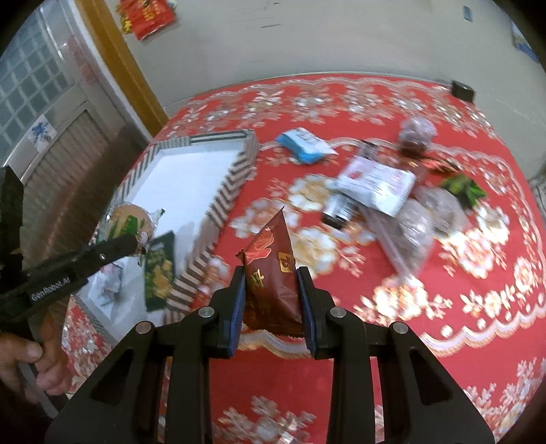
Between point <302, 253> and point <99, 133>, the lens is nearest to point <302, 253>.
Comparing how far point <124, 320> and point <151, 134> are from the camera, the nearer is point <124, 320>.
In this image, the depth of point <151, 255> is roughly 9.1in.
